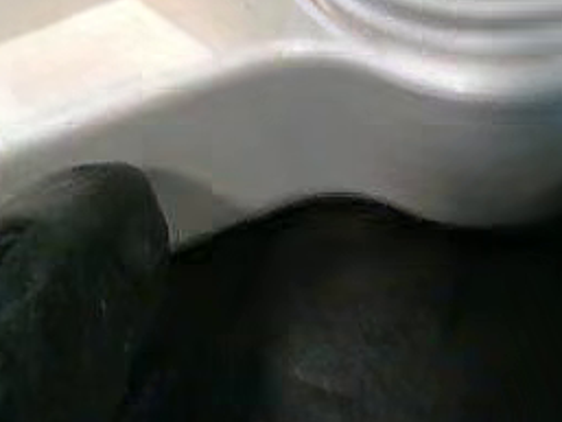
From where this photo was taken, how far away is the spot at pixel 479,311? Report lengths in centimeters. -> 10.4
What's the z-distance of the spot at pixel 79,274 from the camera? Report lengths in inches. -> 3.1
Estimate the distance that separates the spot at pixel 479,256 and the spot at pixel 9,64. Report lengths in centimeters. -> 8.1
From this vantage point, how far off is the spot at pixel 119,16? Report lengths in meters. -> 0.144
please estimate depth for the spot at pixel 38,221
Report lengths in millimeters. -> 81
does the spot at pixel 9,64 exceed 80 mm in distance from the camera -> Yes
